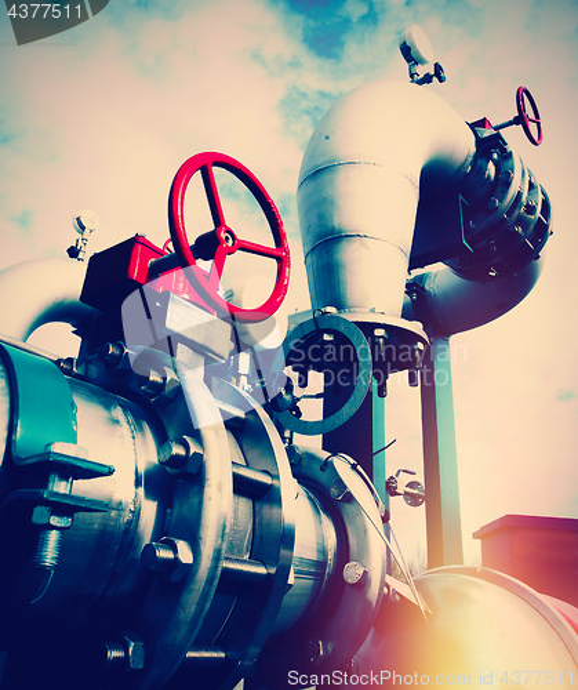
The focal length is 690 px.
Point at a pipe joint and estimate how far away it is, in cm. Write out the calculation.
Position in the image: (500, 213)
Opposite edges: (497, 276), (501, 135)
Apparent span = √((501 - 497)² + (276 - 135)²) = 141 px
Real span ≈ 61.0 cm
Distance = focal length · real span / apparent span = 690 · 61.0 / 141 = 298.5 cm
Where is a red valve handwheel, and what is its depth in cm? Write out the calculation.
Position in the image: (226, 235)
Opposite edges: (196, 155), (260, 320)
Apparent span = √((260 - 196)² + (320 - 155)²) = 177 px
Real span ≈ 36.2 cm
Distance = focal length · real span / apparent span = 690 · 36.2 / 177 = 141.1 cm
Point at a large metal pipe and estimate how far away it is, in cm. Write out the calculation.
Position in the image: (374, 191)
Opposite edges: (330, 304), (413, 86)
Apparent span = √((413 - 330)² + (304 - 86)²) = 233 px
Real span ≈ 80.4 cm
Distance = focal length · real span / apparent span = 690 · 80.4 / 233 = 238.1 cm
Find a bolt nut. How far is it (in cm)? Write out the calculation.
Position in the image: (168, 558)
Opposite edges: (141, 552), (192, 563)
Apparent span = √((192 - 141)² + (563 - 552)²) = 52 px
Real span ≈ 8.6 cm
Distance = focal length · real span / apparent span = 690 · 8.6 / 52 = 114.1 cm
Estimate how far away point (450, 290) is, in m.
3.80
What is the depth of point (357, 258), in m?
2.27
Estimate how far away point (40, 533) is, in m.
1.05
